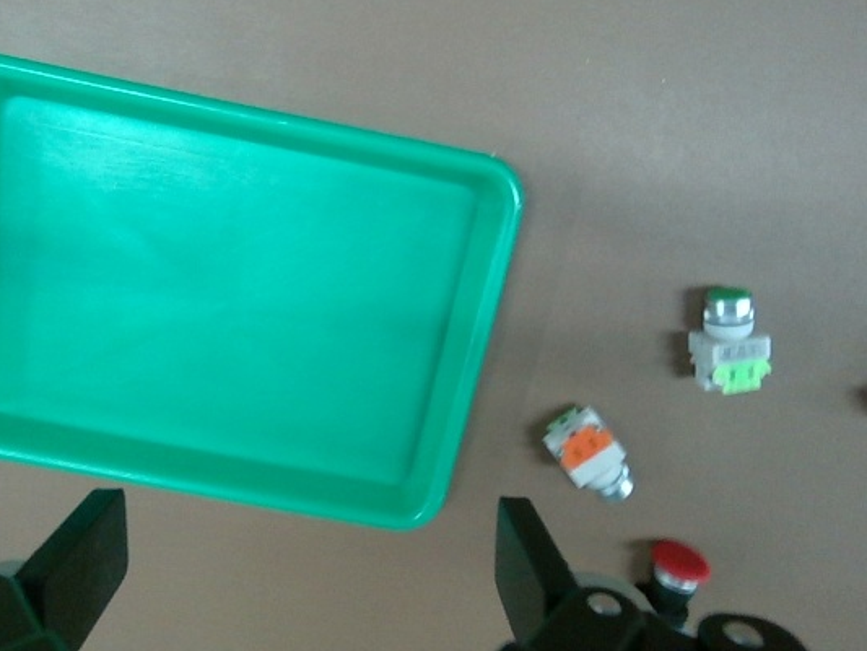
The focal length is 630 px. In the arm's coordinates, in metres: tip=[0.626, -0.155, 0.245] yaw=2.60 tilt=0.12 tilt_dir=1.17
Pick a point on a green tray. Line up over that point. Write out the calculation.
Green tray: at (218, 287)
Going straight down, the gripper lands at: (329, 309)
Offset right in the image: about -0.070 m
Offset up in the image: about 0.016 m
Image right, in the arm's axes = (cos(yaw), sin(yaw)) = (cos(2.60), sin(2.60)) = (-0.857, 0.516)
Image up, in the arm's axes = (-sin(yaw), cos(yaw)) = (-0.516, -0.857)
Move = offset right * image right + offset up * image up = -0.070 * (-0.857, 0.516) + 0.016 * (-0.516, -0.857) = (0.052, -0.050) m
New position = tip + move = (0.626, -0.155) + (0.052, -0.050) = (0.678, -0.205) m
Length of the move = sqrt(0.052^2 + (-0.050)^2) = 0.072 m
Lined up already (within 0.02 m)? 0.072 >= 0.02, so no
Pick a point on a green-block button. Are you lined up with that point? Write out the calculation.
Green-block button: at (731, 344)
Going straight down, the gripper lands at: (329, 309)
Offset right in the image: about 0.253 m
Offset up in the image: about -0.021 m
Image right, in the arm's axes = (cos(yaw), sin(yaw)) = (cos(2.60), sin(2.60)) = (-0.857, 0.516)
Image up, in the arm's axes = (-sin(yaw), cos(yaw)) = (-0.516, -0.857)
Move = offset right * image right + offset up * image up = 0.253 * (-0.857, 0.516) + (-0.021) * (-0.516, -0.857) = (-0.206, 0.149) m
New position = tip + move = (0.626, -0.155) + (-0.206, 0.149) = (0.420, -0.006) m
Length of the move = sqrt((-0.206)^2 + 0.149^2) = 0.254 m
Lined up (within 0.02 m)? 0.254 >= 0.02, so no
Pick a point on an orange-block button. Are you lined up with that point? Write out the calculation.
Orange-block button: at (589, 451)
Going straight down, the gripper lands at: (329, 309)
Offset right in the image: about 0.168 m
Offset up in the image: about -0.094 m
Image right, in the arm's axes = (cos(yaw), sin(yaw)) = (cos(2.60), sin(2.60)) = (-0.857, 0.516)
Image up, in the arm's axes = (-sin(yaw), cos(yaw)) = (-0.516, -0.857)
Move = offset right * image right + offset up * image up = 0.168 * (-0.857, 0.516) + (-0.094) * (-0.516, -0.857) = (-0.095, 0.167) m
New position = tip + move = (0.626, -0.155) + (-0.095, 0.167) = (0.531, 0.012) m
Length of the move = sqrt((-0.095)^2 + 0.167^2) = 0.192 m
Lined up (within 0.02 m)? 0.192 >= 0.02, so no
